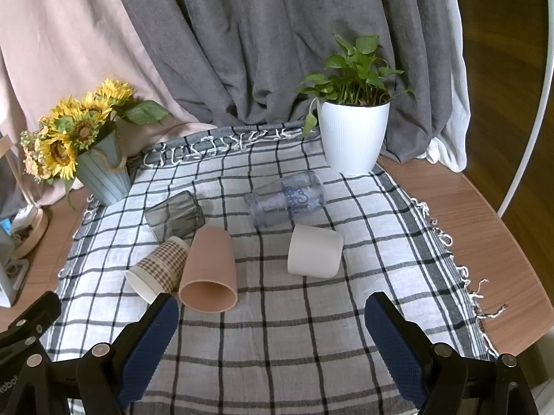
Which edge of the image, left or right, should be trimmed inward to remove the pink cup located at (210, 270) while keeping the short white cup located at (315, 251)? Answer: left
If a divider were set up midway between the short white cup located at (315, 251) and the pink cup located at (210, 270), which compartment would the short white cup located at (315, 251) end up in, from the camera's view: left or right? Answer: right
